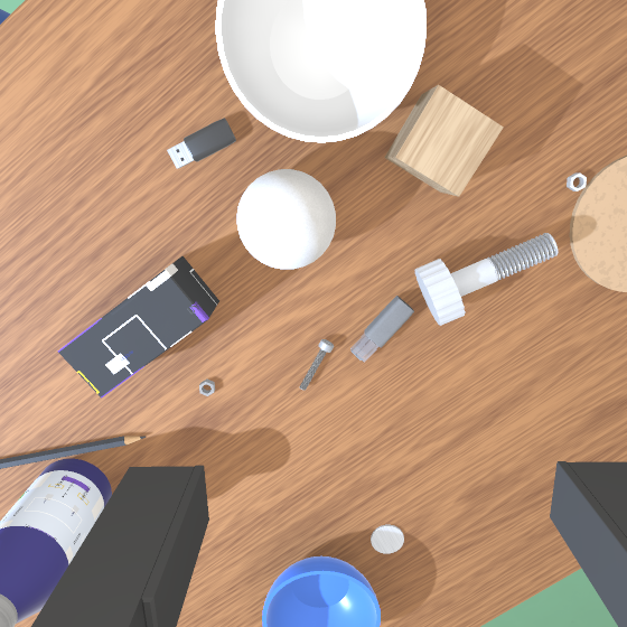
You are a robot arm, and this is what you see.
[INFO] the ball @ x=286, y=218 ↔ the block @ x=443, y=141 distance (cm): 9
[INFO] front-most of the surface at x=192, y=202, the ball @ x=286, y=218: ball @ x=286, y=218
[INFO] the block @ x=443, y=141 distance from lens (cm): 27
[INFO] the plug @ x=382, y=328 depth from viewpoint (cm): 33
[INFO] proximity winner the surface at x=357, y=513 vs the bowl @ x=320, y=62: bowl @ x=320, y=62
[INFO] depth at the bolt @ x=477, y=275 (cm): 31
